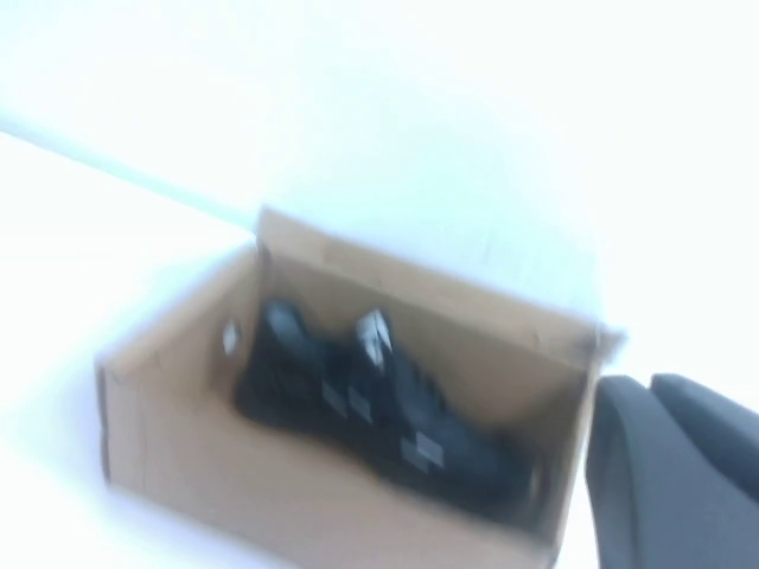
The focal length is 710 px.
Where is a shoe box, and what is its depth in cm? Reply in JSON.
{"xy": [203, 464], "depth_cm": 49.8}
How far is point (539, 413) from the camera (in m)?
0.62
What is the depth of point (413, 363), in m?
0.60
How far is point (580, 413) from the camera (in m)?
0.55
